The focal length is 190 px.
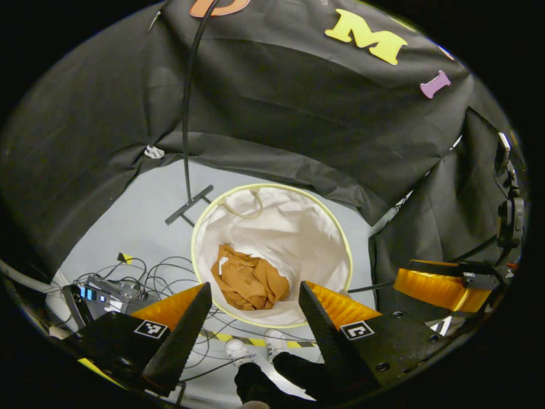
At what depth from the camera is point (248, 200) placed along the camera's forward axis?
46.4cm

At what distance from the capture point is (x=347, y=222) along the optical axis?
1.155m

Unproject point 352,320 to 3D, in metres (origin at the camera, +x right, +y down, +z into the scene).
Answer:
(0.049, 0.076, 0.078)

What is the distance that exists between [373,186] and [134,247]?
1344 mm

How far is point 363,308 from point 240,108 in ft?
2.806

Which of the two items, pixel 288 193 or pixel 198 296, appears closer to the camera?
pixel 198 296

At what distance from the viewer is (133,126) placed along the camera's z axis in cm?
59.8

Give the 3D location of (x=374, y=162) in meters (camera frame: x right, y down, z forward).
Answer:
(0.581, -0.267, 0.886)

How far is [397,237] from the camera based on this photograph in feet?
3.076

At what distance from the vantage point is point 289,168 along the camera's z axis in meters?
0.967

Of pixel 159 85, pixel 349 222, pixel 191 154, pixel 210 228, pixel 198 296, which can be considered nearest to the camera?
pixel 198 296

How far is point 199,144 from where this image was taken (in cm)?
86.9

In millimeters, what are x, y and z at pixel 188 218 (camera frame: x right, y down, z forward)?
(-376, 73, 748)

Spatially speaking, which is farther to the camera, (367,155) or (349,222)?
(349,222)

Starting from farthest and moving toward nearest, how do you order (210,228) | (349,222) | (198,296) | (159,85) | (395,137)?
(349,222), (395,137), (159,85), (210,228), (198,296)

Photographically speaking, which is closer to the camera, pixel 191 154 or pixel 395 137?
pixel 395 137

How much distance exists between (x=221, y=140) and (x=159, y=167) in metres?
0.389

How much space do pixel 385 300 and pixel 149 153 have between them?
5.544 ft

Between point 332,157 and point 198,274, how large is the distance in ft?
2.888

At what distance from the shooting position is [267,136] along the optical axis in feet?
2.716

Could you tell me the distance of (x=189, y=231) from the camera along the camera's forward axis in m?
0.715

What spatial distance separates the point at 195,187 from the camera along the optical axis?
0.857 meters

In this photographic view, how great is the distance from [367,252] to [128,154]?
1.578 meters
